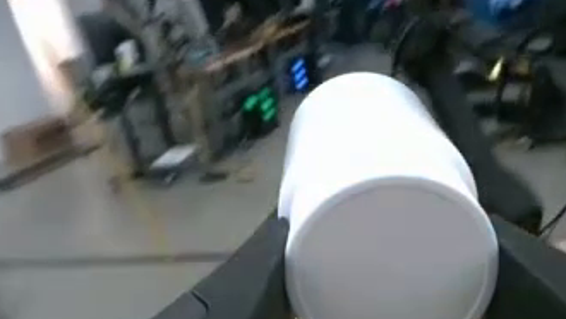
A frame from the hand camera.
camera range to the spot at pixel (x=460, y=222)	9 cm
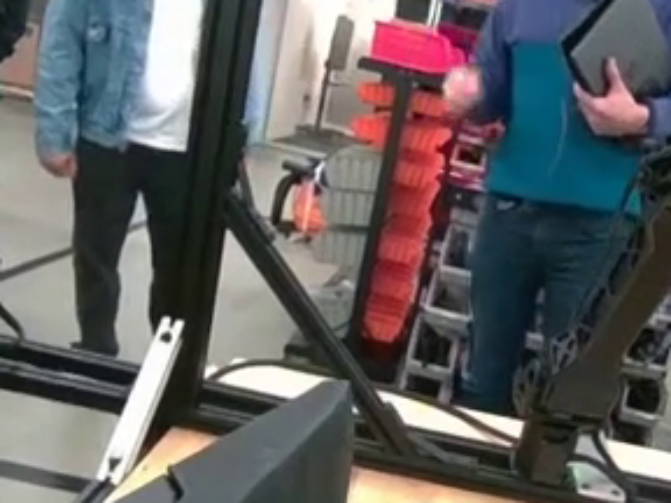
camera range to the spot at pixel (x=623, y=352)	61 cm
